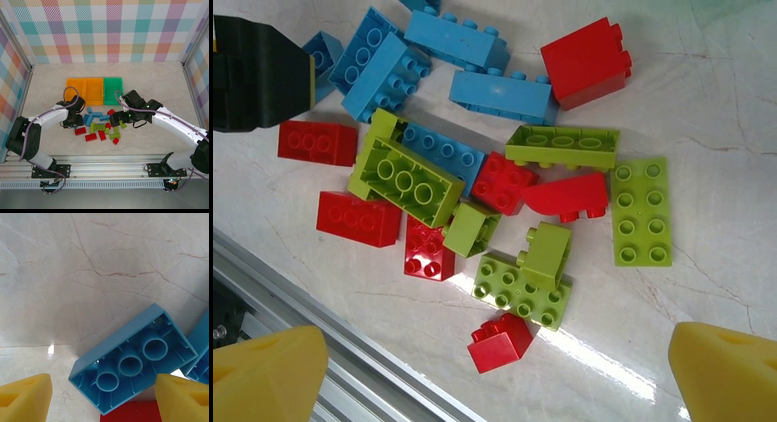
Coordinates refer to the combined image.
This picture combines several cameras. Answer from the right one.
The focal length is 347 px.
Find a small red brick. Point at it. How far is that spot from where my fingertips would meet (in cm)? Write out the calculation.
Where the fingertips would meet: pixel (496, 342), depth ≈ 9.3 cm
Small red brick: pixel (502, 341), depth ≈ 21.4 cm
Forward = object depth − fingertip depth = 21.4 − 9.3 = 12.1 cm
Right of the fingertips ≈ 0.6 cm
Down from the fingertips ≈ 4.5 cm
Distance = √(forward² + right² + down²) = √(12.1² + 0.6² + 4.5²) = 12.9 cm
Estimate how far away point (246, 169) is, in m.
0.335
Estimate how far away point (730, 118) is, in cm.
19.2
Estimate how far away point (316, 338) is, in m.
0.089
